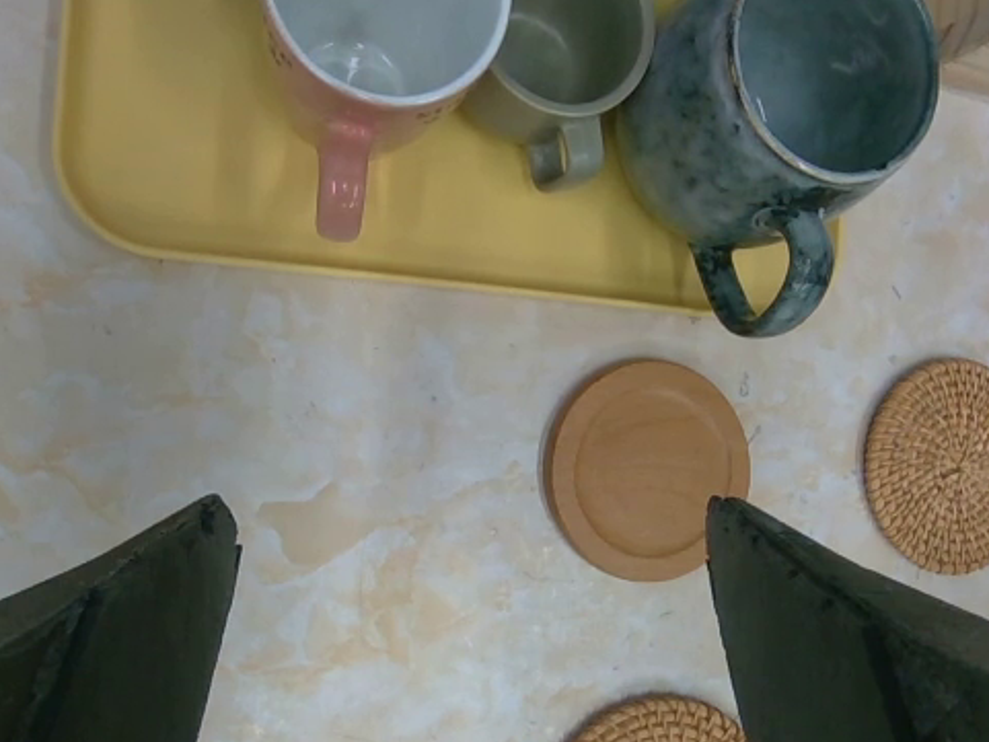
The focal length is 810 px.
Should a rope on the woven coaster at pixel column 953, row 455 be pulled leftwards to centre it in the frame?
yes
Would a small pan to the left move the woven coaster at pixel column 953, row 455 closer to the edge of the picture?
yes
